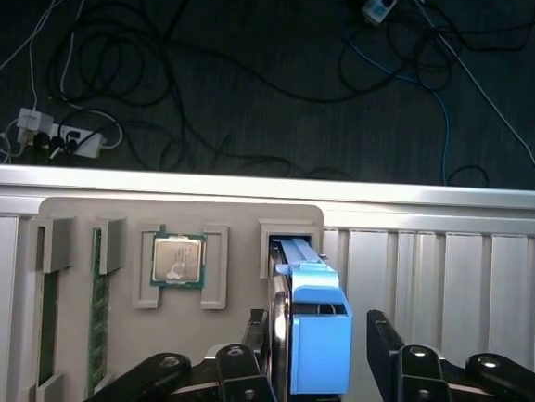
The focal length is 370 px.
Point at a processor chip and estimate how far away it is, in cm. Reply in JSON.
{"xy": [178, 253], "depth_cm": 25.7}
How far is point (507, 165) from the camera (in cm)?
119.2
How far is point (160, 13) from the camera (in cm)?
111.0
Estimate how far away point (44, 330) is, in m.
0.250
